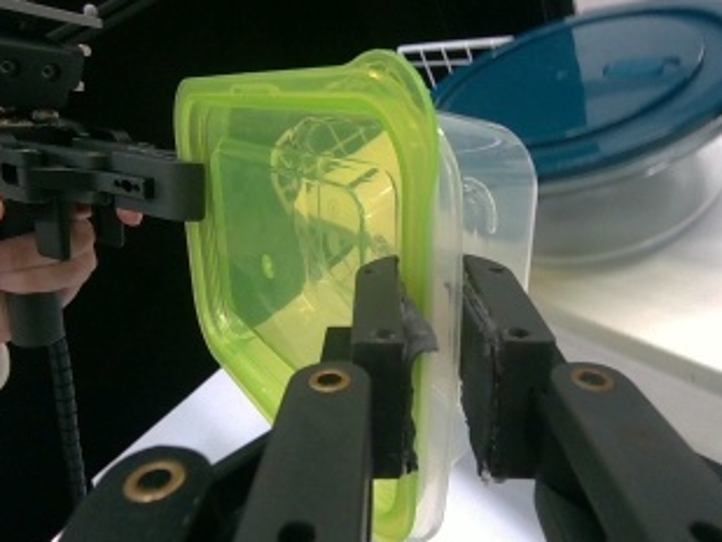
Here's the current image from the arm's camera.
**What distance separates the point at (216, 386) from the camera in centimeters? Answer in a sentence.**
The camera depth at the point at (216, 386) is 60.4 cm.

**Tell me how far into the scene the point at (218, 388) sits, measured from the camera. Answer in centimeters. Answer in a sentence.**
In this image, the depth of the point at (218, 388) is roughly 59.9 cm.

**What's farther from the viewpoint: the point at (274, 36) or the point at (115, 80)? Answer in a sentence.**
Comparing the point at (115, 80) and the point at (274, 36), the more distant object is the point at (274, 36).

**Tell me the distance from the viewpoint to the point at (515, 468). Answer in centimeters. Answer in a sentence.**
Along the camera's viewing axis, the point at (515, 468) is 7.6 cm out.

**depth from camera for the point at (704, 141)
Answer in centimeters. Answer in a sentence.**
The distance from the camera to the point at (704, 141) comes out to 16.8 cm.

